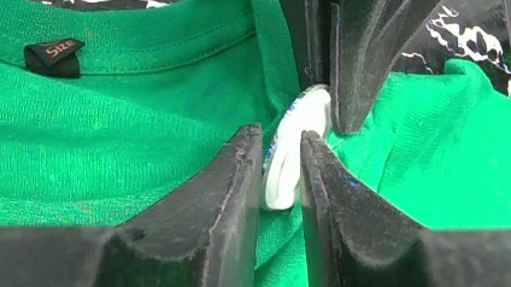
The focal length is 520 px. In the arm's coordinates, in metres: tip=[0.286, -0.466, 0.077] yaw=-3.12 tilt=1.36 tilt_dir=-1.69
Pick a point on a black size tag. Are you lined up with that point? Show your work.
Black size tag: at (50, 58)
Going straight down, the gripper lands at: (274, 140)
Gap right in the image: about -0.058 m
Gap up in the image: about 0.029 m
Image right, in the arm's axes = (cos(yaw), sin(yaw)) = (cos(-3.12), sin(-3.12)) = (-1.000, -0.022)
Image up, in the arm's axes = (-sin(yaw), cos(yaw)) = (0.022, -1.000)
Move = gap right * image right + gap up * image up = -0.058 * (-1.000, -0.022) + 0.029 * (0.022, -1.000) = (0.059, -0.028) m
Target = tip + move = (0.286, -0.466) + (0.059, -0.028) = (0.345, -0.494) m
Length of the move = sqrt(0.059^2 + (-0.028)^2) = 0.065 m
Lined up (within 0.02 m)? 0.065 >= 0.02, so no
